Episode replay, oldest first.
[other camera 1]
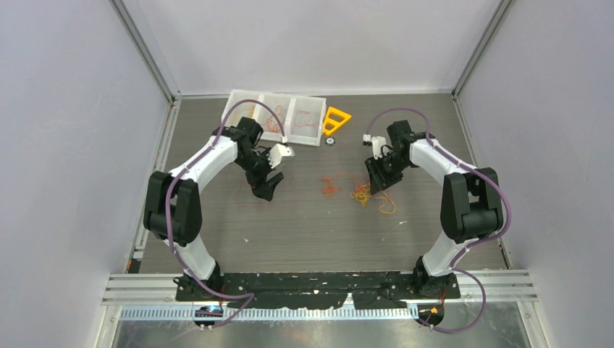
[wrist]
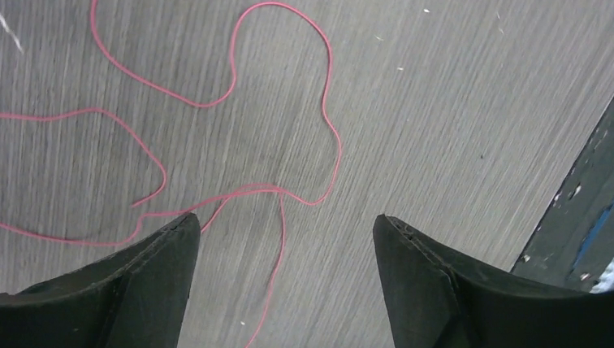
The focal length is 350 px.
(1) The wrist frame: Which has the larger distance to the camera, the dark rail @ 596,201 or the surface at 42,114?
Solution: The dark rail @ 596,201.
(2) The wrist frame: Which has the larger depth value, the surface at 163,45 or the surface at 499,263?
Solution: The surface at 499,263.
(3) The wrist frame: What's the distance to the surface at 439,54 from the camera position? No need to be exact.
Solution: 9in.
